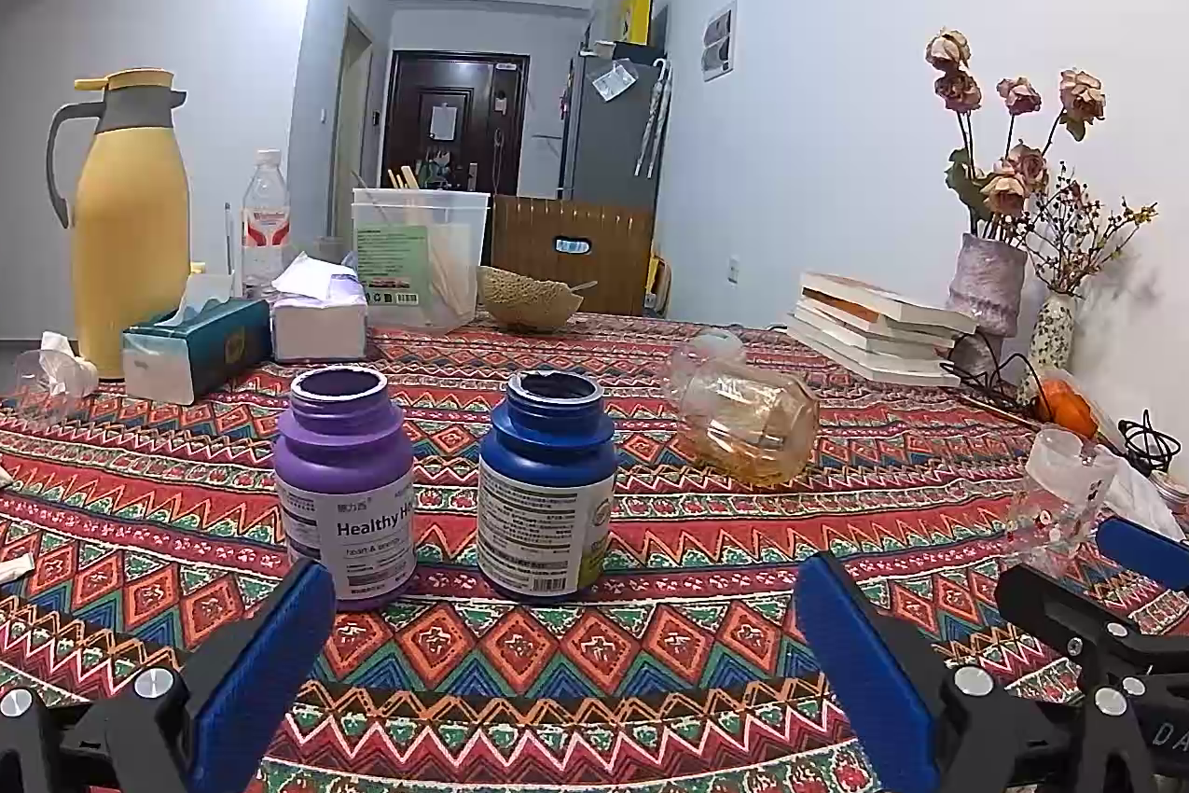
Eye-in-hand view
Operator: In the camera image, which one lacks the other on its right side: the yellow jug or the blue-lidded jar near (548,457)?
1. the yellow jug
2. the blue-lidded jar
Robot: 2. the blue-lidded jar
Operator: Explaining to a person looking back at the camera: is the blue-lidded jar on their right or left relative to the purple bottle near (341,457)?
1. left
2. right
Robot: 1. left
Operator: Which way does the purple bottle near (341,457) travel if it's shoved inward, toward the photo's middle, right or left?
1. left
2. right
Robot: 2. right
Operator: Which wording, closer to or farther from, turns 'the yellow jug is ___ the lens than the blue-lidded jar' into an incorrect statement?
1. farther from
2. closer to
Robot: 2. closer to
